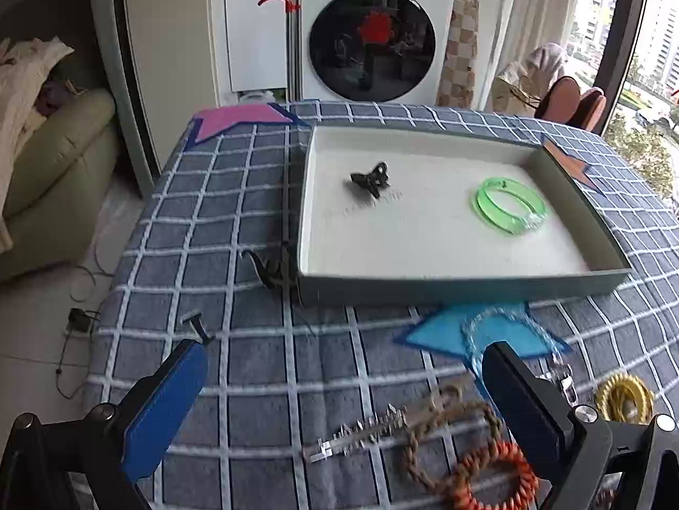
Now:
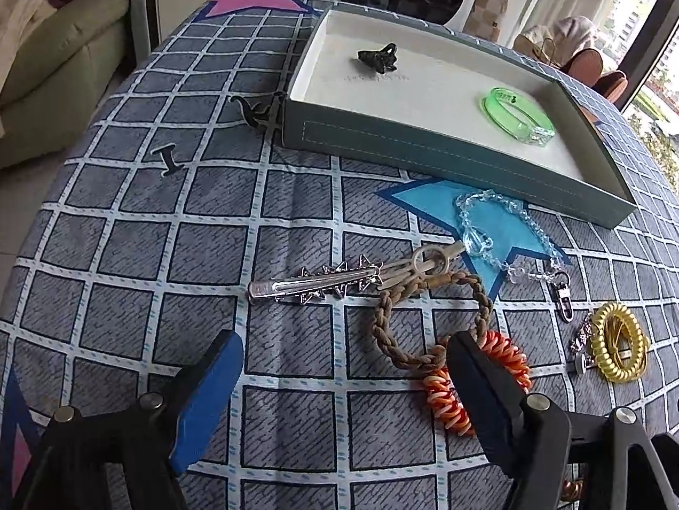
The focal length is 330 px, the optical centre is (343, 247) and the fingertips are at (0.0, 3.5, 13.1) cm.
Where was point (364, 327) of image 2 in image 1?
[398, 464]
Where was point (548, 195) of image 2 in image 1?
[546, 293]
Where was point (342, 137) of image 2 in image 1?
[353, 295]
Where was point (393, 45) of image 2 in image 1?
[382, 163]
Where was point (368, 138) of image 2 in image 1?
[377, 293]
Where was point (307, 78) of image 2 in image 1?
[308, 230]
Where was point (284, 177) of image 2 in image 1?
[309, 340]
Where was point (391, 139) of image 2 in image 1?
[398, 290]
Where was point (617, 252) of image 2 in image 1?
[618, 317]
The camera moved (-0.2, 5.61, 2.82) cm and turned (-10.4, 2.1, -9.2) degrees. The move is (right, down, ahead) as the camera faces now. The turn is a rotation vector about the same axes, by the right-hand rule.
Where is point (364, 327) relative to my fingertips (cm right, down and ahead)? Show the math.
Same point in image 1: (398, 464)
Lens distortion: too large to triangulate
Depth ≈ 14.3 cm
Right of the camera = (x - centre x) · depth / focal length = (364 - 343) · 14.3 / 330 = 0.9 cm
Down from the camera = (y - centre y) · depth / focal length = (327 - 247) · 14.3 / 330 = 3.5 cm
From the fingertips = (right, down, depth) - fingertips = (0.9, 3.5, 14.3) - (0.0, 3.5, 13.1) = (0.9, 0.0, 1.2) cm
Is that point where the fingertips would close? maybe
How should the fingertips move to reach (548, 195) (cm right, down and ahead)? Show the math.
Same point in image 1: (546, 293)
Lens distortion: too large to triangulate
Depth ≈ 20.4 cm
Right of the camera ≈ 14.9 cm
Down from the camera ≈ -3.7 cm
From the fingertips = (right, down, depth) - fingertips = (14.9, -3.7, 20.4) - (0.0, 3.5, 13.1) = (14.9, -7.2, 7.3) cm
Is that point where the fingertips would close? no
